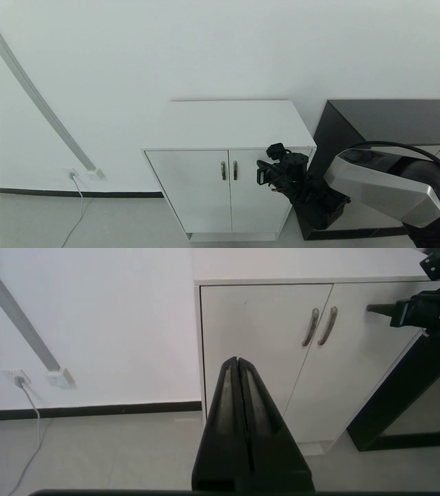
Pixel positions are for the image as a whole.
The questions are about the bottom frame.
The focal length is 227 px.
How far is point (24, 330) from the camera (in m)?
0.682
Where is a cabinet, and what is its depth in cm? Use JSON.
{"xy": [261, 337], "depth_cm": 45.4}
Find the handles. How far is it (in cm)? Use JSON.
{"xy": [328, 326], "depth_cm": 44.3}
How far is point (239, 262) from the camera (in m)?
0.393
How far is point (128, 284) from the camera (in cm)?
62.5
